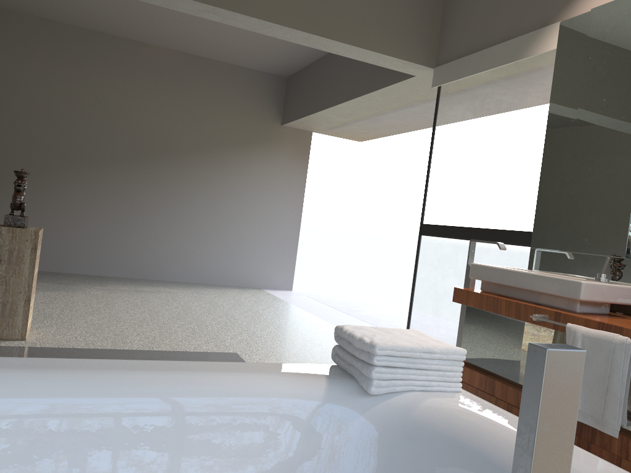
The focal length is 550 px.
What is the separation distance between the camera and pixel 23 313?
3419 millimetres

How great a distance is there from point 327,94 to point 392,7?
218cm

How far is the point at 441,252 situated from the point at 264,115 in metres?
3.08

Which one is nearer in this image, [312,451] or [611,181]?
[312,451]

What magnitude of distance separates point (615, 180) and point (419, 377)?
5.86 feet

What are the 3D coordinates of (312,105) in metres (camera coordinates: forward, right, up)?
(6.68, -0.03, 1.54)

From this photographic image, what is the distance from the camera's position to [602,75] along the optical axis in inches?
112

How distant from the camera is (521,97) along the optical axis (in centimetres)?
894

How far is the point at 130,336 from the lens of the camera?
3899mm

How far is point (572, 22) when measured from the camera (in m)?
3.11

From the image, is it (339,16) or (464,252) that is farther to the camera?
(464,252)

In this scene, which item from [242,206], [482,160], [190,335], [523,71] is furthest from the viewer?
[523,71]

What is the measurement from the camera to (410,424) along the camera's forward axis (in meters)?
1.47

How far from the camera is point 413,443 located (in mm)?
1437

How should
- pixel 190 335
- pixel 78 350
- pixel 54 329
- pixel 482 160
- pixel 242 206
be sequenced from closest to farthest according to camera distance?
pixel 78 350
pixel 54 329
pixel 190 335
pixel 482 160
pixel 242 206

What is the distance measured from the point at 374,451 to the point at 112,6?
18.9ft

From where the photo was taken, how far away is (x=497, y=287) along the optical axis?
2.90 meters

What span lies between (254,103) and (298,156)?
37.7 inches

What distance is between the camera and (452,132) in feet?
22.8

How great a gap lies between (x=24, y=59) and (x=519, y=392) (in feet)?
21.2

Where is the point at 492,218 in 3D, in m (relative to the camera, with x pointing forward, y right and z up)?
(6.01, 1.94, 0.14)

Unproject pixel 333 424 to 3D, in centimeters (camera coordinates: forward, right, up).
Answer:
(151, 5, -53)

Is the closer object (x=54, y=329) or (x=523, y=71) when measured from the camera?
(x=54, y=329)
